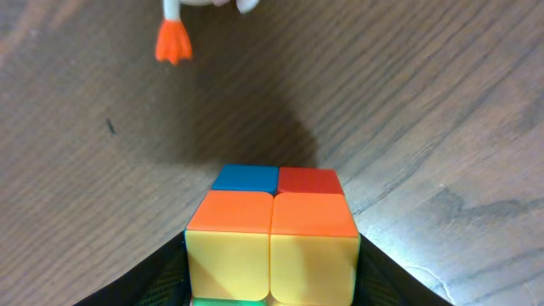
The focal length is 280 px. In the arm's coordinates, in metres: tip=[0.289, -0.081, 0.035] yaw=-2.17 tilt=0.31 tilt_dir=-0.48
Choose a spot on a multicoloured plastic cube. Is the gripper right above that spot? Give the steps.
Multicoloured plastic cube: pixel (273, 233)
Going straight down, the gripper lands at: (268, 253)
Offset right in the image ≈ 0.002 m
Offset up in the image ≈ 0.015 m
Image right, in the arm's axes = (cos(yaw), sin(yaw)) = (cos(-2.17), sin(-2.17)) = (-0.564, -0.826)
Image up, in the arm's axes = (-sin(yaw), cos(yaw)) = (0.826, -0.564)
Move = offset right × image right + offset up × image up = 0.002 × (-0.564, -0.826) + 0.015 × (0.826, -0.564) = (0.011, -0.010) m
Goal = tip + move = (0.289, -0.081) + (0.011, -0.010) = (0.300, -0.091) m
Length of the move = √(0.011² + (-0.010)²) = 0.015 m
Lined up (within 0.02 m)? 0.015 < 0.02, so yes
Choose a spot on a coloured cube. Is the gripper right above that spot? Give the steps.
Coloured cube: pixel (301, 179)
Going straight down, the gripper lands at: (268, 253)
Offset right in the image ≈ 0.012 m
Offset up in the image ≈ 0.021 m
Image right, in the arm's axes = (cos(yaw), sin(yaw)) = (cos(-2.17), sin(-2.17)) = (-0.564, -0.826)
Image up, in the arm's axes = (-sin(yaw), cos(yaw)) = (0.826, -0.564)
Move = offset right × image right + offset up × image up = 0.012 × (-0.564, -0.826) + 0.021 × (0.826, -0.564) = (0.011, -0.022) m
Goal = tip + move = (0.289, -0.081) + (0.011, -0.022) = (0.300, -0.103) m
Length of the move = √(0.011² + (-0.022)²) = 0.025 m
Lined up (within 0.02 m)? 0.025 ≥ 0.02, so no
